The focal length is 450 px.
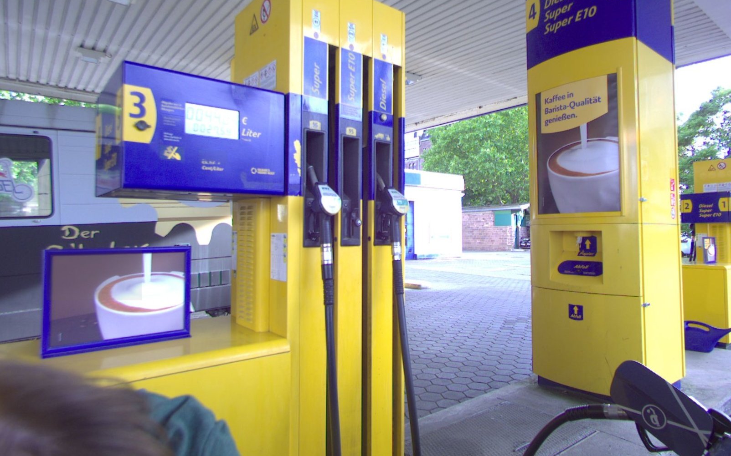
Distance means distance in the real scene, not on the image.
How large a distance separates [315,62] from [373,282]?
920 cm

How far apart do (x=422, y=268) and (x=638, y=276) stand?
764cm

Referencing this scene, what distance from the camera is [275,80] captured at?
4.71 feet

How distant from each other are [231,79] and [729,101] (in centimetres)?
2807

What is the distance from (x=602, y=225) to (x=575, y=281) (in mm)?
11447

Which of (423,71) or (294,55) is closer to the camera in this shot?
(294,55)

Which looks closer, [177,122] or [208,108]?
[177,122]

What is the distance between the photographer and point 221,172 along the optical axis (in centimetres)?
128

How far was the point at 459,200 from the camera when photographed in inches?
1005

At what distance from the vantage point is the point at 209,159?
1.25 m

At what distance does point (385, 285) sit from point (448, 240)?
14.5m

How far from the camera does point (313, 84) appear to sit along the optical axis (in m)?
1.71

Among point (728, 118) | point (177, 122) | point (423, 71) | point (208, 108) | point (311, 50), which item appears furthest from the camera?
point (728, 118)

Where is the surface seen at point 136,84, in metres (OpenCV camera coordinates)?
(-0.66, -0.40, 1.31)

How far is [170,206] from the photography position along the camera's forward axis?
16.2 feet

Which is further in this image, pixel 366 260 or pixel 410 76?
pixel 366 260

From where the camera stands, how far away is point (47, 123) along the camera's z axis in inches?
175

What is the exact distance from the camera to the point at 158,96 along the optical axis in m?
1.36

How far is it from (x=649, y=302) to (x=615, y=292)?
1.86 metres

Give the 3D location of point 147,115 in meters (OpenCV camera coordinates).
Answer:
(-0.64, -0.32, 1.34)

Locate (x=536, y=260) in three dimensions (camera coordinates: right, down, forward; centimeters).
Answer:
(144, 27, 377)

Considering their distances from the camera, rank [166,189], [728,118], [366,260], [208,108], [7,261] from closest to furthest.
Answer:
[166,189], [208,108], [7,261], [366,260], [728,118]

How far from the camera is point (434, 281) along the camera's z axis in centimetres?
1297
